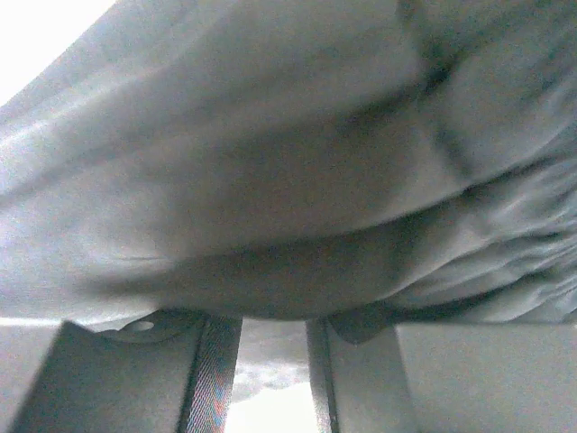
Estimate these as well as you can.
### Is the surface at (x=385, y=291) in front of the surface at (x=192, y=116), as seen from the camera?
No

### In this picture, how far from the camera is the surface at (x=516, y=231) (cm)? Digits only.
12.0

### Checking: how far is the surface at (x=149, y=125) from my camera right now (cm)? Digits only.
8.6

### The surface at (x=192, y=116) is how far from the surface at (x=516, y=231) (cm)? Digits only.
11.1

### The surface at (x=372, y=41) — depth (cm)? Digits only.
8.0

### Find the depth of the surface at (x=178, y=185). Report lengths in cm. Digits only.
9.2

### Distance of the surface at (x=480, y=129) from the lens (cm)? Digits only.
9.9

